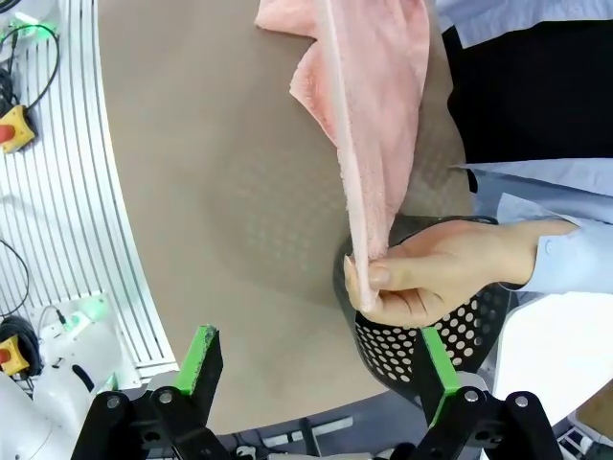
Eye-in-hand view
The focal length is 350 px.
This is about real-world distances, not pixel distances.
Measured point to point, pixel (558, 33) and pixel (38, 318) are 111.1 centimeters apart.
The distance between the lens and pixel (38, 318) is 60.6 centimeters.
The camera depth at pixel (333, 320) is 59.0 centimeters.
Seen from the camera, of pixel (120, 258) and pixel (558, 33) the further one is pixel (120, 258).
